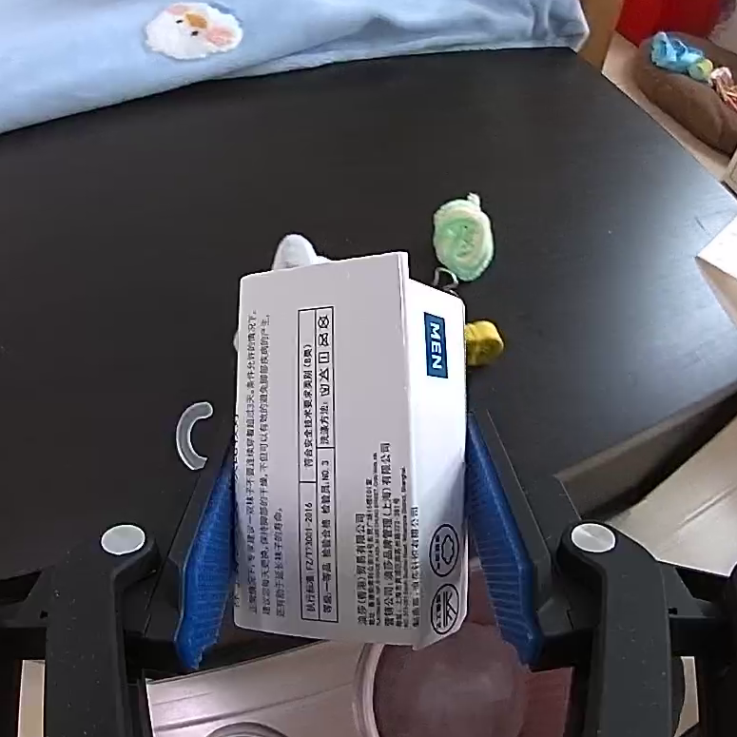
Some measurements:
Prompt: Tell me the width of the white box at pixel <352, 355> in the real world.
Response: 4.2cm

